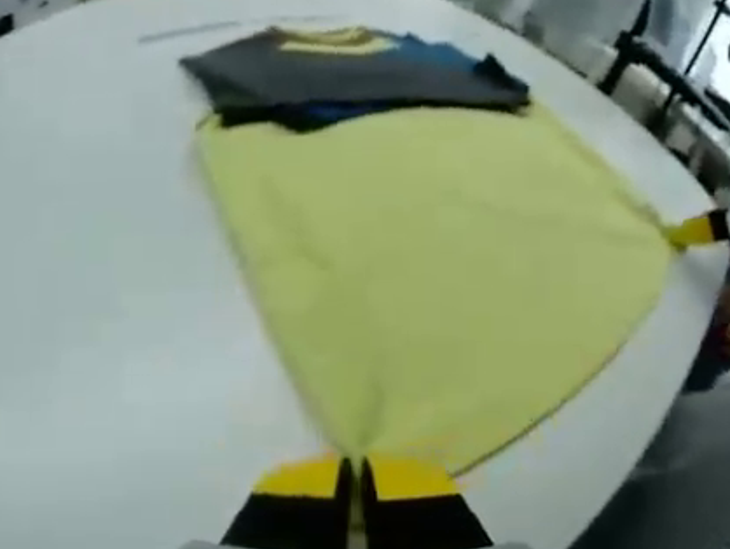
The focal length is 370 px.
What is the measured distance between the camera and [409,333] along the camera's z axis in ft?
0.48

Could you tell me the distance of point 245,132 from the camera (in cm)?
21.3

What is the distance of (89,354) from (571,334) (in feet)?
0.72

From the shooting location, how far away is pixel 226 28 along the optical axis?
0.36 metres

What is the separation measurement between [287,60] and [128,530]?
0.34 meters

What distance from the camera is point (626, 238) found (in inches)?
9.30

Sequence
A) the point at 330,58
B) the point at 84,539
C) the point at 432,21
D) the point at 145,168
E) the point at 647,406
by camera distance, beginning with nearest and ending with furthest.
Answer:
the point at 84,539, the point at 647,406, the point at 145,168, the point at 330,58, the point at 432,21

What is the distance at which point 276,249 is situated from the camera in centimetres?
16.2

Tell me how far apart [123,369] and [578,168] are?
0.35 meters

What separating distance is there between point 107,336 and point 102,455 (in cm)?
4.9

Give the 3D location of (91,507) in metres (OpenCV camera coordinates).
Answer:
(-0.093, 0.078, 0.082)

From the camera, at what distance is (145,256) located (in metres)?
0.15

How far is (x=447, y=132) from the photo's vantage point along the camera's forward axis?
25.8 cm

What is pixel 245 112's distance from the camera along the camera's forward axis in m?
0.22

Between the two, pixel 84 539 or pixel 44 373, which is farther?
pixel 44 373

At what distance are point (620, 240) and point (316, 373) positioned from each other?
0.796 ft

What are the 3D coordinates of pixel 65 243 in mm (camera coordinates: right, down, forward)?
(-150, -19, 143)

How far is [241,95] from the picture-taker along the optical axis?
9.03 inches

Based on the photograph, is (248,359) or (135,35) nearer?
(248,359)

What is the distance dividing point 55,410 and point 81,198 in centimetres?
12.2

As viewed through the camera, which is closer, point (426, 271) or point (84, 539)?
point (84, 539)

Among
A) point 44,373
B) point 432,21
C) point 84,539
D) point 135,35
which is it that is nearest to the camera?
point 84,539

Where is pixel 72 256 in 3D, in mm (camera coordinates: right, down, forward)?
(-141, -12, 139)
